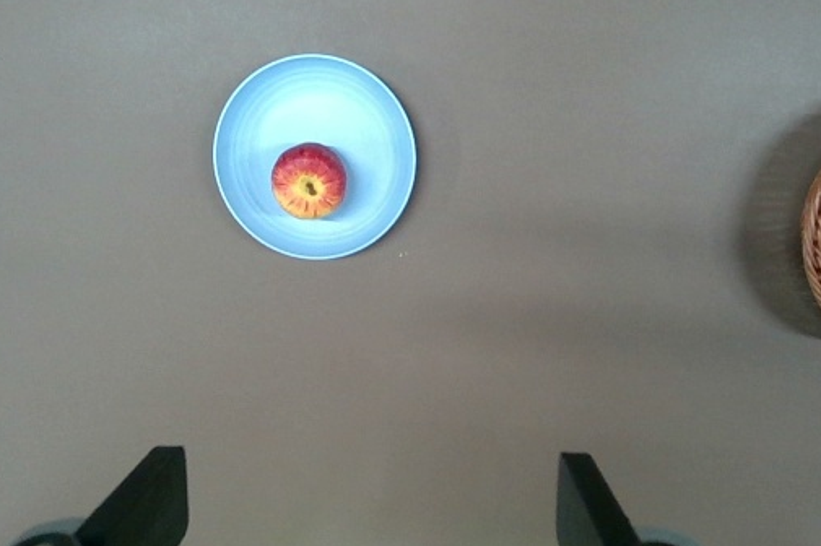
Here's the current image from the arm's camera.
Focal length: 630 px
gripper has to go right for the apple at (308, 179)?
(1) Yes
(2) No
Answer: 2
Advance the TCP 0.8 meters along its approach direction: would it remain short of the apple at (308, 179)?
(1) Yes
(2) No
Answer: 2
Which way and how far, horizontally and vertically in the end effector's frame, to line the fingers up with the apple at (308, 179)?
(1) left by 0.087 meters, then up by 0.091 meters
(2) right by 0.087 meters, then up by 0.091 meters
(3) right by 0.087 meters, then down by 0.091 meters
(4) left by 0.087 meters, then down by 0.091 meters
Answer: 1
